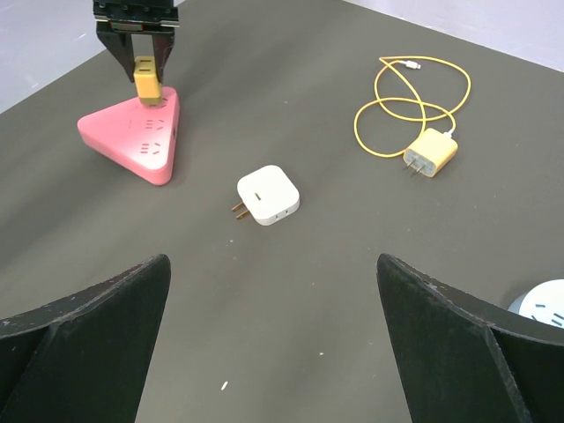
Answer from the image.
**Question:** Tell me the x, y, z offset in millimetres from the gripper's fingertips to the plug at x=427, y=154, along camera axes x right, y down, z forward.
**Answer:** (167, -87, 236)

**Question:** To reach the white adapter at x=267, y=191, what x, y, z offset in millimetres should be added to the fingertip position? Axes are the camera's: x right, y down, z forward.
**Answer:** (-13, -46, 240)

